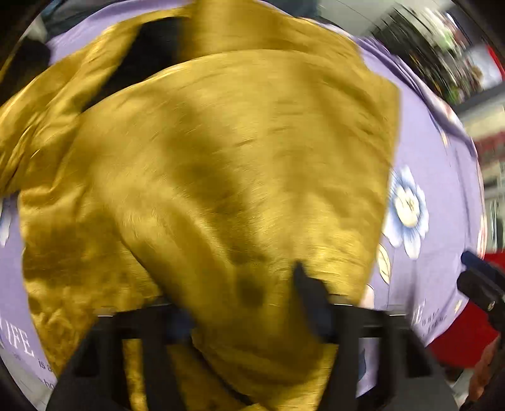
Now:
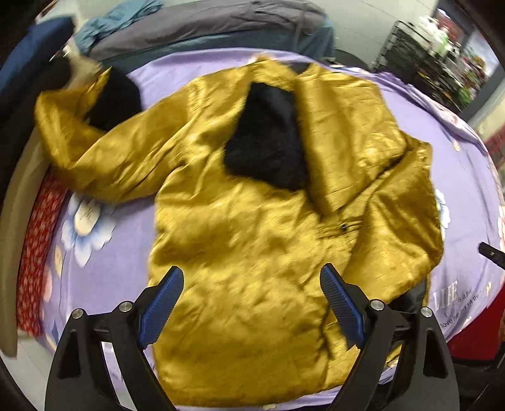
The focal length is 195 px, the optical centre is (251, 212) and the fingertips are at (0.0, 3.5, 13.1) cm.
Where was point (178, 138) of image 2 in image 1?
[49, 107]
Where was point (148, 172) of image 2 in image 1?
[19, 159]
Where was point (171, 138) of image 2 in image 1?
[44, 108]
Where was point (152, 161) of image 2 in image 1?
[23, 143]
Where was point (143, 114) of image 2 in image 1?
[30, 83]
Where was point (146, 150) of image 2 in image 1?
[20, 130]
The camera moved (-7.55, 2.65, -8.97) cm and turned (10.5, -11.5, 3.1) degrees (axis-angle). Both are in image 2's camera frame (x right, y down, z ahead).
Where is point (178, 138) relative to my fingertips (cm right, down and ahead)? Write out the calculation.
Same point in image 1: (49, 107)
Lens distortion: too large to triangulate
Depth ≈ 22.2 cm
Right of the camera ≈ -9.3 cm
Down from the camera ≈ -9.4 cm
From the fingertips = (right, down, depth) - fingertips = (-9.3, -9.4, 22.2) - (0.0, 3.5, 13.1) = (-9.3, -12.9, 9.1) cm
Between the fingers? no
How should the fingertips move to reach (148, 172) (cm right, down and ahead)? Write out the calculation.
Same point in image 1: (19, 159)
Lens distortion: too large to triangulate
Depth ≈ 20.4 cm
Right of the camera ≈ -12.2 cm
Down from the camera ≈ -4.7 cm
From the fingertips = (right, down, depth) - fingertips = (-12.2, -4.7, 20.4) - (0.0, 3.5, 13.1) = (-12.2, -8.2, 7.3) cm
Between the fingers? no
